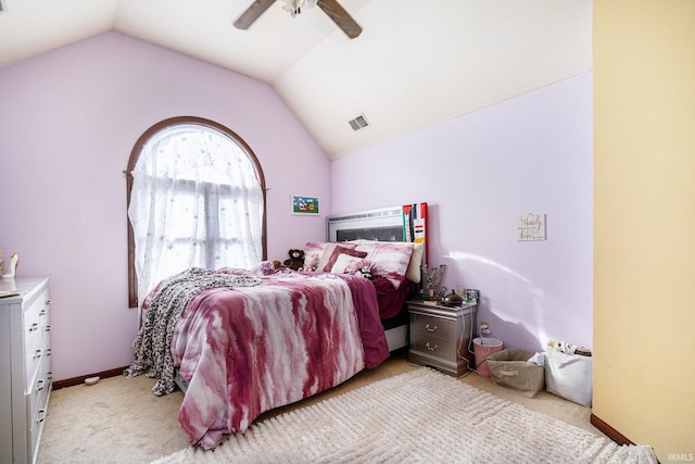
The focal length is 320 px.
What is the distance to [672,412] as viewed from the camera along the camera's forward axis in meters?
1.38

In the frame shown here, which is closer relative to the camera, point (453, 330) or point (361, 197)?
point (453, 330)

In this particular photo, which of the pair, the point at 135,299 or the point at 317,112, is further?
the point at 317,112

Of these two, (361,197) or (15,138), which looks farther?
(361,197)

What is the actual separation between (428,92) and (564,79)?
3.52 feet

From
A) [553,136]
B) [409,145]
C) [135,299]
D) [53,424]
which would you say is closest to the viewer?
[53,424]

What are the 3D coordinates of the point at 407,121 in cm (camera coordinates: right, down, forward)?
(63, -115, 337)

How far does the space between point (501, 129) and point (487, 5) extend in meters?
0.92

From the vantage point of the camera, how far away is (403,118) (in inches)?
133

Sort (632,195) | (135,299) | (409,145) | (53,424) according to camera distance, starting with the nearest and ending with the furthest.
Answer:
(632,195) → (53,424) → (135,299) → (409,145)

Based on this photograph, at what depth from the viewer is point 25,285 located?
73.5 inches

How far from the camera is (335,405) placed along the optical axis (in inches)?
82.4

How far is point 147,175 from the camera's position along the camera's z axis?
3.02 metres

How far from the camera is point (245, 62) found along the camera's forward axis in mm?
3488

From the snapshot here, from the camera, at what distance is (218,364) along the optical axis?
176cm

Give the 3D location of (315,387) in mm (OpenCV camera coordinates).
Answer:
(-216, 1046, 2176)

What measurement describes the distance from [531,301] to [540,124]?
53.9 inches

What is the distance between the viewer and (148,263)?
3004 mm

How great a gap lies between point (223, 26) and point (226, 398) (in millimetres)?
3014

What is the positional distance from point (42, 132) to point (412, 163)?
3.24 meters

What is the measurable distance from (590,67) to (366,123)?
2068mm

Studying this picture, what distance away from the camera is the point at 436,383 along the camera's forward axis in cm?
240

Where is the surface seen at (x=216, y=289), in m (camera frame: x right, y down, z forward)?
(-0.87, 0.38, 2.16)
